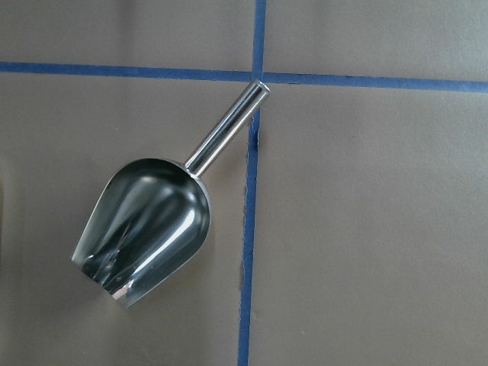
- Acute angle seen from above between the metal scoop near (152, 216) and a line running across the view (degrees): 50°
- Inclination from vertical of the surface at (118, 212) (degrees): 82°
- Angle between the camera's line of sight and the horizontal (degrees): 89°
